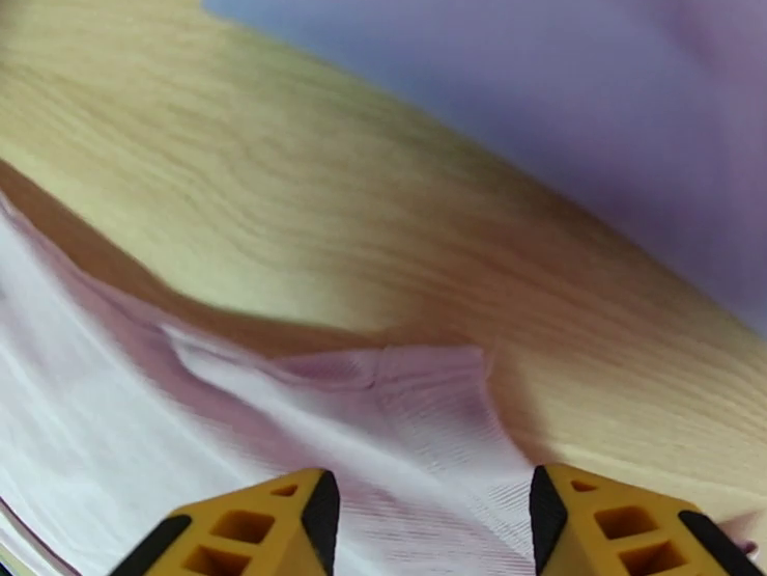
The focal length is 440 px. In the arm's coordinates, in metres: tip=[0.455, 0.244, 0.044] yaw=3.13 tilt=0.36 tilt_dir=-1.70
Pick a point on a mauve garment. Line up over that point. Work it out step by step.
Mauve garment: at (652, 79)
Where the gripper would land: (431, 425)
Error right in the image ≈ 0.051 m
Error up in the image ≈ 0.095 m
Image right, in the arm's axes = (cos(yaw), sin(yaw)) = (cos(3.13), sin(3.13)) = (-1.000, 0.012)
Image up, in the arm's axes = (-sin(yaw), cos(yaw)) = (-0.012, -1.000)
Move = error right · image right + error up · image up = 0.051 · (-1.000, 0.012) + 0.095 · (-0.012, -1.000) = (-0.052, -0.094) m
Target = tip + move = (0.455, 0.244) + (-0.052, -0.094) = (0.403, 0.150) m
Length of the move = √((-0.052)² + (-0.094)²) = 0.107 m
Already lined up (within 0.02 m)? 0.107 ≥ 0.02, so no
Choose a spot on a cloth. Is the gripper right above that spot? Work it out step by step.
Cloth: at (134, 414)
Where the gripper would land: (431, 425)
Error right in the image ≈ -0.106 m
Error up in the image ≈ -0.004 m
Image right, in the arm's axes = (cos(yaw), sin(yaw)) = (cos(3.13), sin(3.13)) = (-1.000, 0.012)
Image up, in the arm's axes = (-sin(yaw), cos(yaw)) = (-0.012, -1.000)
Move = error right · image right + error up · image up = -0.106 · (-1.000, 0.012) + (-0.004) · (-0.012, -1.000) = (0.106, 0.003) m
Target = tip + move = (0.455, 0.244) + (0.106, 0.003) = (0.561, 0.247) m
Length of the move = √(0.106² + 0.003²) = 0.106 m
Lined up (within 0.02 m)? 0.106 ≥ 0.02, so no
